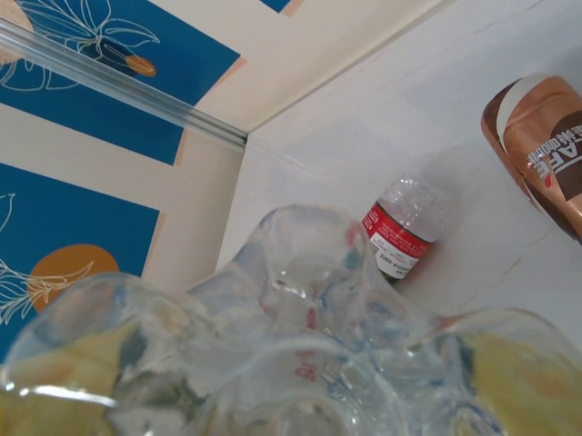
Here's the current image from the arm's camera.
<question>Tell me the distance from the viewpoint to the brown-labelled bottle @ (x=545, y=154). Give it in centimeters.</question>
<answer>21.8 centimeters</answer>
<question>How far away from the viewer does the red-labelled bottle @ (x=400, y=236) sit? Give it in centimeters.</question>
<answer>30.4 centimeters</answer>
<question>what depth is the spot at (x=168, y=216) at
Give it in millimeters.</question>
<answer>792 millimeters</answer>
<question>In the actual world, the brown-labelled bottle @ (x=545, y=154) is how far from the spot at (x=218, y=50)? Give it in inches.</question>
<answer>21.4 inches</answer>
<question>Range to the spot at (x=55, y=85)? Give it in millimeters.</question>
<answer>697 millimeters</answer>
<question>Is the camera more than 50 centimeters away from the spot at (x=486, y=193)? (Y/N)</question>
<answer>N</answer>
